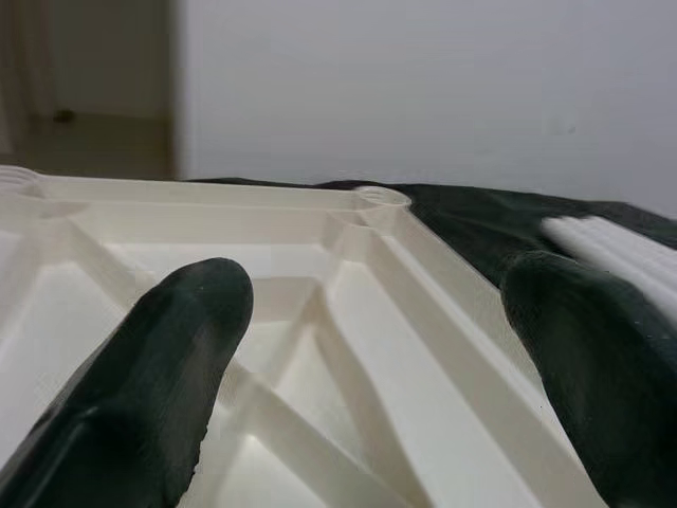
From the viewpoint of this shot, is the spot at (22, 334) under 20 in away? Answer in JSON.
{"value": true}

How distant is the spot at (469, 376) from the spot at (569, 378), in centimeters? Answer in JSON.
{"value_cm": 18.7}

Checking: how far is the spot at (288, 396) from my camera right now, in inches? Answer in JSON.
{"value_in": 8.3}

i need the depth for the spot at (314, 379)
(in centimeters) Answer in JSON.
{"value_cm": 23.0}

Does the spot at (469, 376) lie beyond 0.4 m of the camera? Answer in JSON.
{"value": false}

